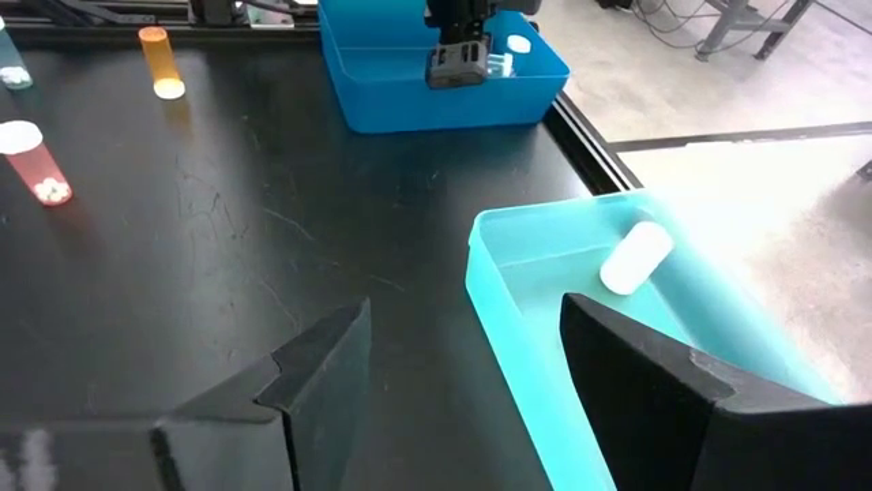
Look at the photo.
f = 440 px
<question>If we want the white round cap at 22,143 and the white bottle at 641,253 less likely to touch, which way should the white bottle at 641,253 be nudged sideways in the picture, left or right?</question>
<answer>right</answer>
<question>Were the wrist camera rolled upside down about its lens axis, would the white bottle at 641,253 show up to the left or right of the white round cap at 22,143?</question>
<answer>left</answer>
